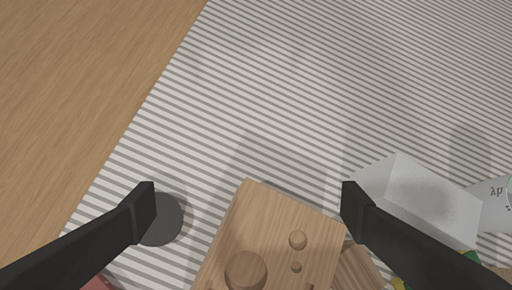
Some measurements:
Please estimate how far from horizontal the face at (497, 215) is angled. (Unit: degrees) 89
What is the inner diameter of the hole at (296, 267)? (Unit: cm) 1.0
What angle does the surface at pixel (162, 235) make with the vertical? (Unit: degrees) 90
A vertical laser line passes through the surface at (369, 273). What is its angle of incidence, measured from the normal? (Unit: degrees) 0
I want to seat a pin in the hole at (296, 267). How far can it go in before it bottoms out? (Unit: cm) 0.3
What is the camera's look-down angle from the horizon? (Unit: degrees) 68
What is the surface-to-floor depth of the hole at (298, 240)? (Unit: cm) 0.6
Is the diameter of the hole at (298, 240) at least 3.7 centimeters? no
